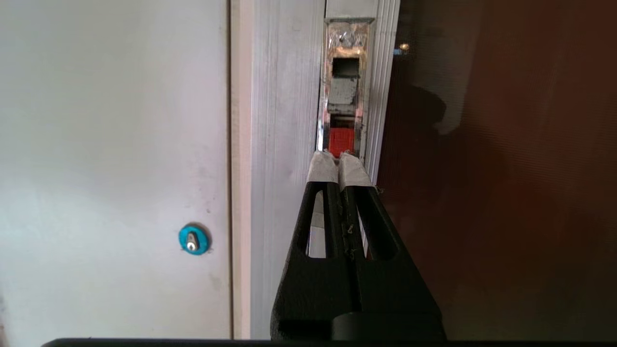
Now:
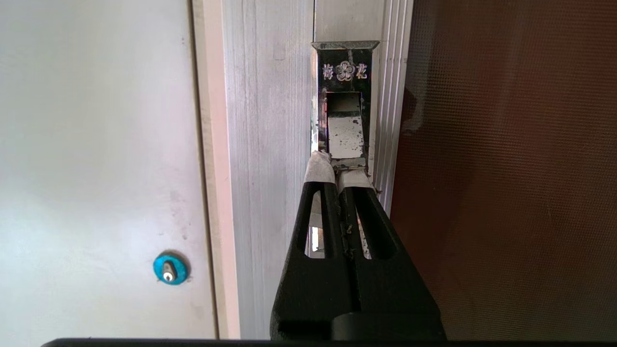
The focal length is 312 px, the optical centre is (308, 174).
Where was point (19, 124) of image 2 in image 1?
[74, 98]
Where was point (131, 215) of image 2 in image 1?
[163, 187]
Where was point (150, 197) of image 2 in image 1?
[180, 172]
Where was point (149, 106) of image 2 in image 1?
[185, 88]
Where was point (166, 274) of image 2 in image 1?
[189, 244]
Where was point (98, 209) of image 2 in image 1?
[134, 179]
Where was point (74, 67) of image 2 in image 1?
[124, 49]
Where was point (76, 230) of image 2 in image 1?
[115, 196]
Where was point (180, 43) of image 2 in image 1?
[217, 30]
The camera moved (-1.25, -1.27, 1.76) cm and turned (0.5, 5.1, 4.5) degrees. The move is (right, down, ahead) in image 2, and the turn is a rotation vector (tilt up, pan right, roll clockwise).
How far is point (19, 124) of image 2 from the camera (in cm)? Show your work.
In image 1: (74, 98)
Lens distortion: small
With the camera's turn undone = (74, 98) rotated by (-0.5, -5.1, -4.5) degrees = (22, 116)
Parallax in y = 116 - 124 = -8 px, too small to triangulate
Depth by eye: about 35.3 cm
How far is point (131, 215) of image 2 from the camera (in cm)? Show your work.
In image 1: (163, 187)
Lens distortion: small
With the camera's turn undone = (163, 187) rotated by (-0.5, -5.1, -4.5) degrees = (129, 203)
Parallax in y = 203 - 215 = -12 px
Pixels from centre = 203 - 174 = 29 px
Depth = (focal length * move down - pixels from centre * move ahead) / parallax = (312 * (-1.27) - 29 * 1.76) / (-12) = (-396.24 - 51.04) / (-12) = -447.28 / (-12) = 37.3 cm
